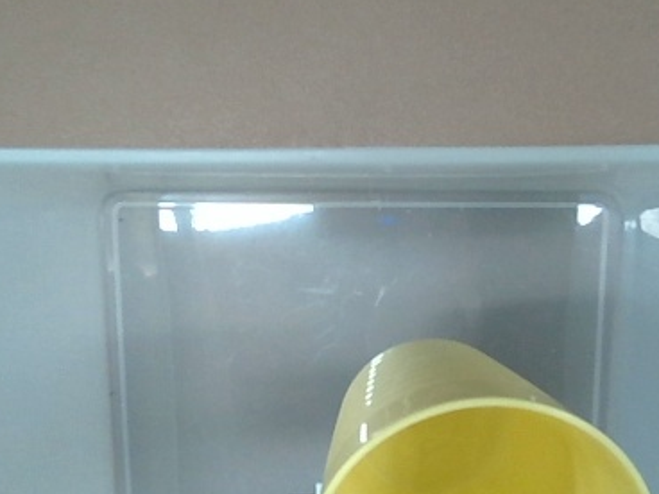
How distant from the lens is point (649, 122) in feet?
0.933

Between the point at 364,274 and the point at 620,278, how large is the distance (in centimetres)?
10.9

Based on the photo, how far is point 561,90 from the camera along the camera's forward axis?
28.8 cm

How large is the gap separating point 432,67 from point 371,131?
3.6 cm

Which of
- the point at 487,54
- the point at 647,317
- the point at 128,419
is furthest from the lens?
the point at 128,419

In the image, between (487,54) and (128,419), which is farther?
(128,419)

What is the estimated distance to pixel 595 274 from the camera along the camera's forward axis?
290mm

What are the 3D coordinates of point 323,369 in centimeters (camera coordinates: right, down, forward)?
(-0.3, 5.4, 30.4)

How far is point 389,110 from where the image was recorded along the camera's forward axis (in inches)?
11.64

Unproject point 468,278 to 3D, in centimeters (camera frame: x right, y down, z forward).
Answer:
(6.0, 1.4, 29.5)

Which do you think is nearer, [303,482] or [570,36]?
[570,36]

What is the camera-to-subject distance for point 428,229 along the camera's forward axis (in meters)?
0.296

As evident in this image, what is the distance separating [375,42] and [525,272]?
11.6cm

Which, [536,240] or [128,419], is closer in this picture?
[536,240]

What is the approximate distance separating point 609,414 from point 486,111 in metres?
0.141

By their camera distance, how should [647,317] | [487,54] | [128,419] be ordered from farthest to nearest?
1. [128,419]
2. [487,54]
3. [647,317]

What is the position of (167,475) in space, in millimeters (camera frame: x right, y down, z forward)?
(-74, 105, 315)

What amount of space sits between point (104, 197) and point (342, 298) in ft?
0.364

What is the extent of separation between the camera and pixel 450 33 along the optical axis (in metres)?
0.291

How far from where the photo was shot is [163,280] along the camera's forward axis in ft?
1.015

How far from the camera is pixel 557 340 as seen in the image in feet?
0.961

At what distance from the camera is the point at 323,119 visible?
0.299m

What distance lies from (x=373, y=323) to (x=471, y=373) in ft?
0.400
